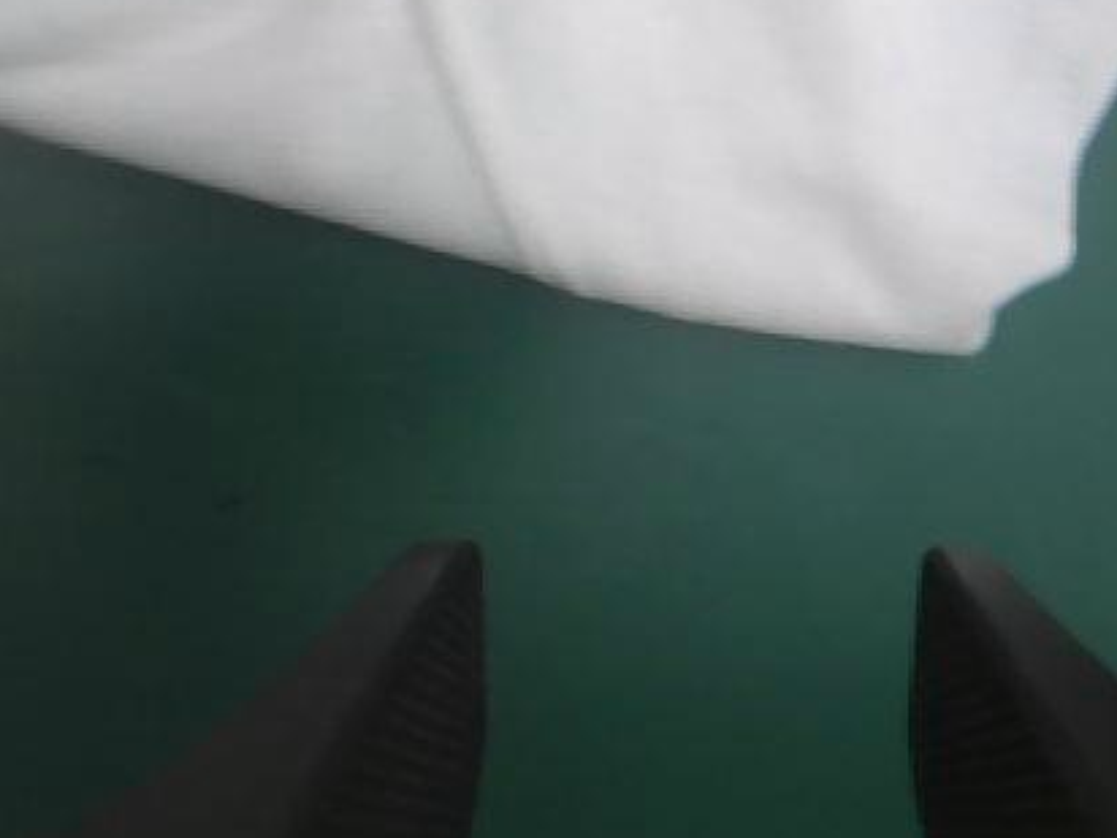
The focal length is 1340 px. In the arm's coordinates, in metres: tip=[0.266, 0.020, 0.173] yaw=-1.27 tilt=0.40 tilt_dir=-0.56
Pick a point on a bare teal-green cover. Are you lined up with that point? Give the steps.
Bare teal-green cover: at (719, 492)
Spot straight below the gripper: (512, 427)
Offset right in the picture ~ 0.035 m
Offset up in the picture ~ -0.013 m
Picture right, in the arm's axes = (cos(yaw), sin(yaw)) = (cos(-1.27), sin(-1.27)) = (0.296, -0.955)
Picture up, in the arm's axes = (-sin(yaw), cos(yaw)) = (0.955, 0.296)
Move = offset right * picture right + offset up * picture up = 0.035 * (0.296, -0.955) + (-0.013) * (0.955, 0.296) = (-0.002, -0.037) m
New position = tip + move = (0.266, 0.020) + (-0.002, -0.037) = (0.264, -0.017) m
Distance to move = sqrt((-0.002)**2 + (-0.037)**2) = 0.037 m
Lined up (within 0.02 m)? 0.037 >= 0.02, so no
